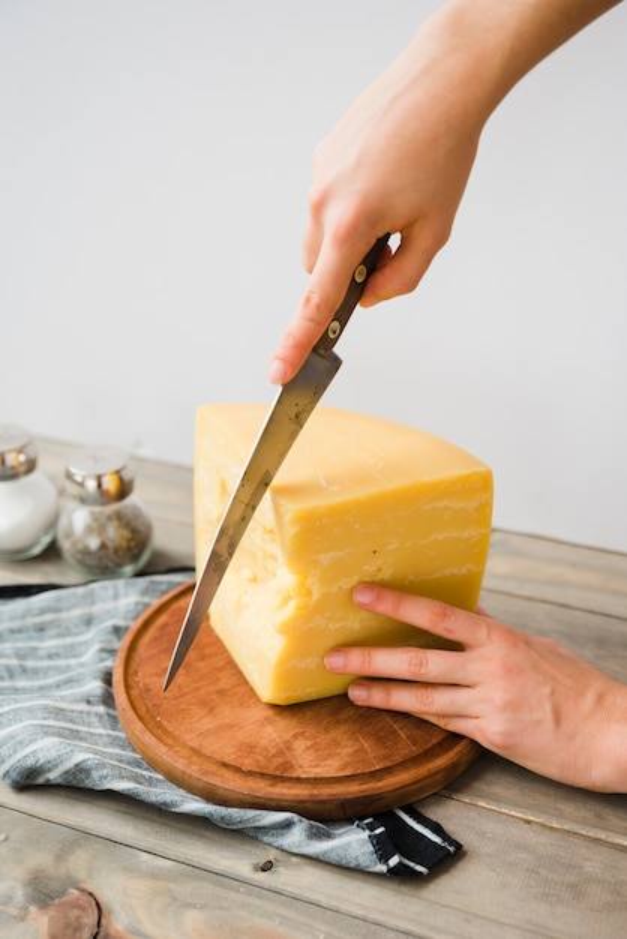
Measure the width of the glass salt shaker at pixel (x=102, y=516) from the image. About 0.057 metres.
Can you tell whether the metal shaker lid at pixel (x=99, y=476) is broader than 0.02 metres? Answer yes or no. yes
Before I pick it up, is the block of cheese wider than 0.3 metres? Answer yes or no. no
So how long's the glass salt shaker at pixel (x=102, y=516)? I make the glass salt shaker at pixel (x=102, y=516) about 0.086 metres.
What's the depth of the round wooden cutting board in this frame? 0.859 metres from the camera.
